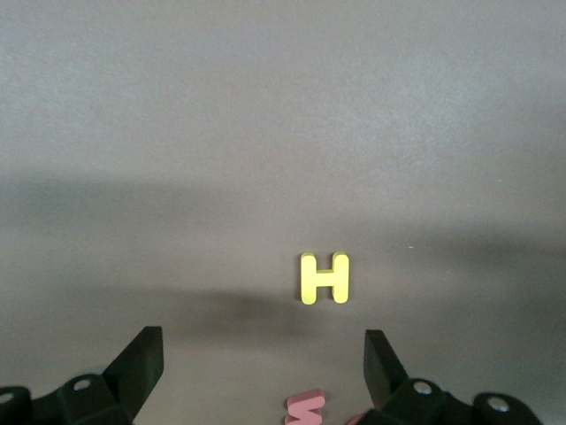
Checking: how far is the surface at <496, 243> from the surface at <199, 175> in centimetres?
19.5
What is the distance between the surface at <42, 343> and the surface at <19, 326>, measured point to point in centimetres?
1.8
Given 46 cm, is the surface at <42, 343> nearer the camera than that? True or false?
true
Checking: how far is the surface at <179, 233> from the surface at <21, 157> in centimetres?
9.9
Camera distance of the surface at <117, 149> in centimetres?
19.8
